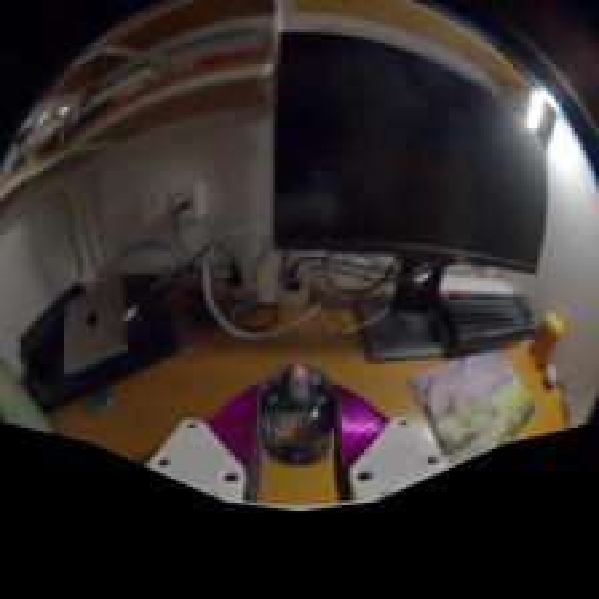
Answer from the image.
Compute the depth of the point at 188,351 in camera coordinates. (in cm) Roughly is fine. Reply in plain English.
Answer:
Roughly 38 cm from the viewpoint.
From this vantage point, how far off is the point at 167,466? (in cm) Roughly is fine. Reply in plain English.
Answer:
Around 6 cm.
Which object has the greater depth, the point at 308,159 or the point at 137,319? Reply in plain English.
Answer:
The farther one is the point at 137,319.
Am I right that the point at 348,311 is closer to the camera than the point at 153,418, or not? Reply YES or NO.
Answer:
NO
